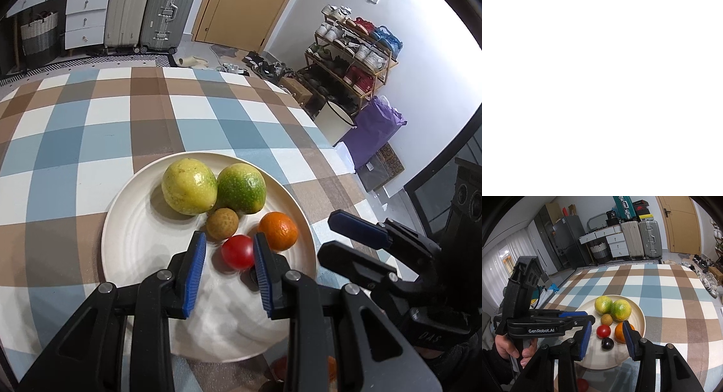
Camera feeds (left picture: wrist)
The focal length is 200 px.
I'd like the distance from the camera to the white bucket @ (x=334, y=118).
1231 millimetres.
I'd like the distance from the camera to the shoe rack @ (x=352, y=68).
1193 millimetres.
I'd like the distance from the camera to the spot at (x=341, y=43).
1112 millimetres.
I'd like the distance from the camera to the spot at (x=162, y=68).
364 millimetres.
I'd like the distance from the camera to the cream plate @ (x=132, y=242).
168 millimetres.
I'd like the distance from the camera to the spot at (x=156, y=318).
50 millimetres.
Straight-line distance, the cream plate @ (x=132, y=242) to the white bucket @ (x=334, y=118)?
1446 millimetres.
